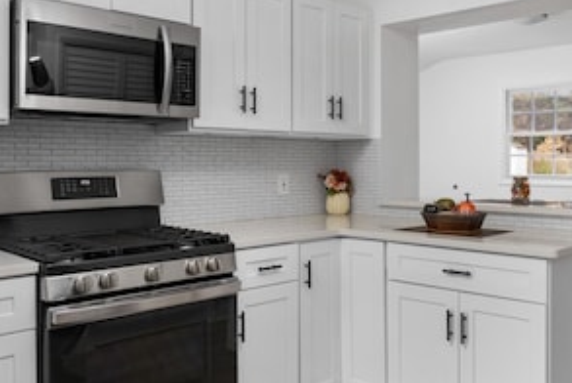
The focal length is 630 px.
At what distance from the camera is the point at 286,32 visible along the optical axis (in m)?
3.27

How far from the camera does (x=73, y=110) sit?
2.43 metres

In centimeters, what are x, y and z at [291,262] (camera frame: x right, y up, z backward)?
(3, -32, -288)

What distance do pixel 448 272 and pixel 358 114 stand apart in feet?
4.44

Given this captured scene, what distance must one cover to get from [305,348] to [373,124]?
150 centimetres

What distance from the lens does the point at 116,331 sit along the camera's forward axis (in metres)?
2.20

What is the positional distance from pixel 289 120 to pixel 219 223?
2.19ft

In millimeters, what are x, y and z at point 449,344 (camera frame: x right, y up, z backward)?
(710, -660, -2677)

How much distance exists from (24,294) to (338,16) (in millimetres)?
2295

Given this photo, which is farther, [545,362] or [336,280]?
[336,280]

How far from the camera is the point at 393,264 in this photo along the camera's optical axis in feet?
9.46

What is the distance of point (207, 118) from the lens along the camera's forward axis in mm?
2954

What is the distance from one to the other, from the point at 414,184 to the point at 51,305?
2.55 meters

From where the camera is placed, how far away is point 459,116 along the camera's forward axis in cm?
735

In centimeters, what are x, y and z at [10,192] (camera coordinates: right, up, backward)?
(-109, 0, -260)

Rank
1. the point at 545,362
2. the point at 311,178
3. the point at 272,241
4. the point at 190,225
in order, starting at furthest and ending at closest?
the point at 311,178
the point at 190,225
the point at 272,241
the point at 545,362

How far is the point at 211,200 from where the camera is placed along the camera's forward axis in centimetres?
340

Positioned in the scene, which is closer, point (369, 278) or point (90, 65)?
point (90, 65)

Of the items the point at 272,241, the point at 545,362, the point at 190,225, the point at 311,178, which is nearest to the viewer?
the point at 545,362

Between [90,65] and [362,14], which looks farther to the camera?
[362,14]

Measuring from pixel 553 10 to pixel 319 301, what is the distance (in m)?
2.01

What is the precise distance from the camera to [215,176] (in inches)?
135

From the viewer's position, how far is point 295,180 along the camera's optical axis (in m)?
3.84
